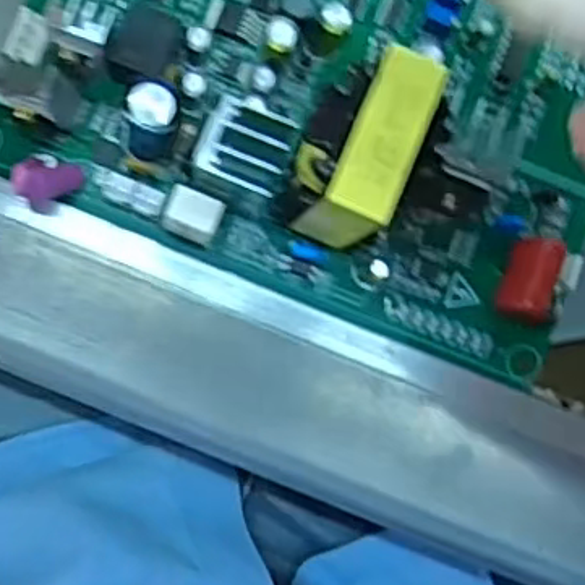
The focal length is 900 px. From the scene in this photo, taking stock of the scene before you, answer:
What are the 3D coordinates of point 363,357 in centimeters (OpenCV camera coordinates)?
(1.9, 1.8, 25.3)

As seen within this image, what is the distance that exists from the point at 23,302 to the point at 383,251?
10.3 centimetres

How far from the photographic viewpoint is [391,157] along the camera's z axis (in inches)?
8.56

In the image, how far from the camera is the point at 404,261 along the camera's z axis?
0.873 feet

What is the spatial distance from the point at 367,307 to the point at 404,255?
19 mm

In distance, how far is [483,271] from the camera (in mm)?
270

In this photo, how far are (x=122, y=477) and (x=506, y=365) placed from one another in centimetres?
17.4

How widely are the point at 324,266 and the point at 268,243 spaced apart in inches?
0.69

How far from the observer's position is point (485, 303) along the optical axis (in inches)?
10.55

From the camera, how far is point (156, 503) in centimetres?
36.0

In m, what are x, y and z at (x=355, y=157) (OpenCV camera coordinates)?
(0.014, -0.032, 0.216)

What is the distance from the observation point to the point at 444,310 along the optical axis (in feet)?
0.876

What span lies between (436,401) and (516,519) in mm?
40

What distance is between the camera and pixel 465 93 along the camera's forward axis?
0.273m

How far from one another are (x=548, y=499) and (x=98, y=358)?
129 millimetres

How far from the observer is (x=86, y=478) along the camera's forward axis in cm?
36.8

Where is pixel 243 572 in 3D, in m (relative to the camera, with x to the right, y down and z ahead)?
(-0.019, 0.105, 0.339)

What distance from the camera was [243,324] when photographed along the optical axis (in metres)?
0.248
